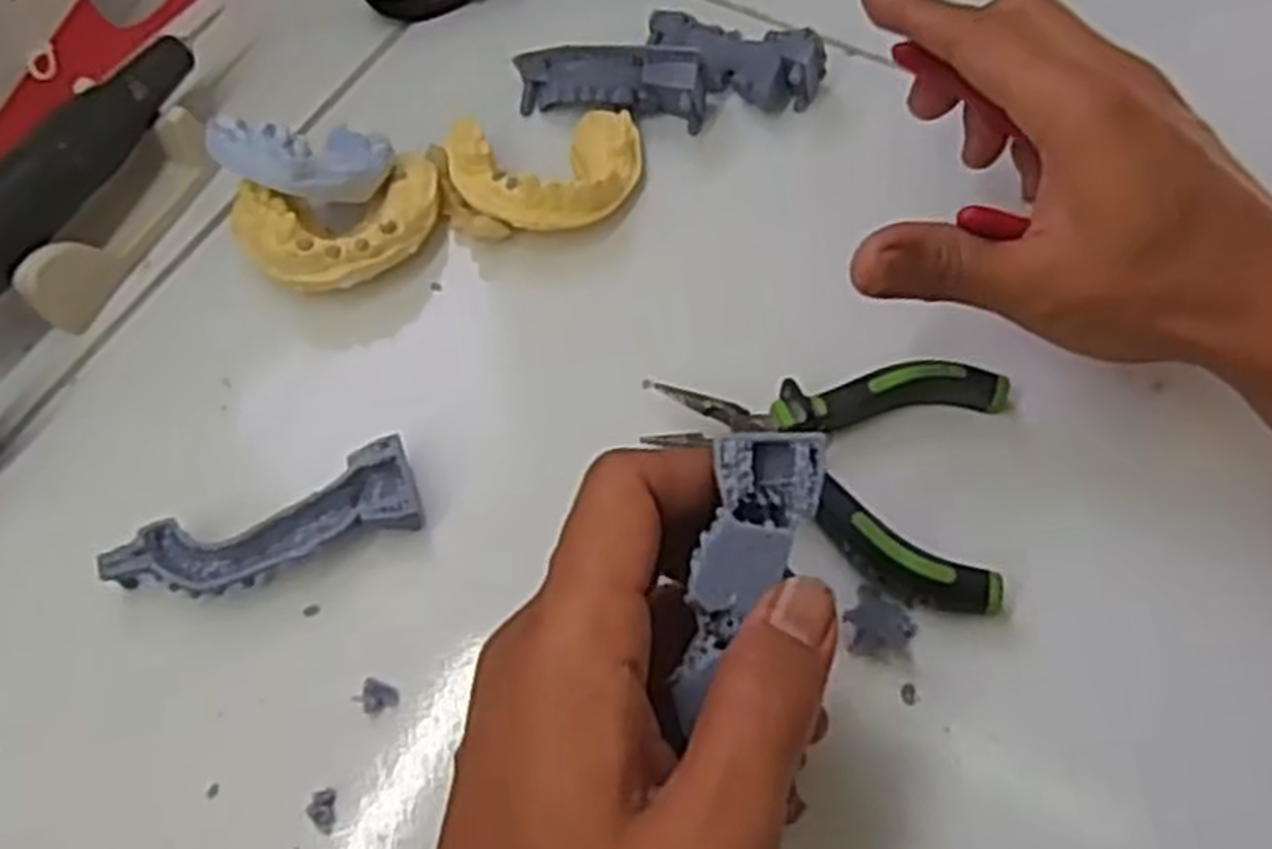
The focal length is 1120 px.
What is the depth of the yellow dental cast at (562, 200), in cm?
41.7
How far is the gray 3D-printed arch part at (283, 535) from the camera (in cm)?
33.3
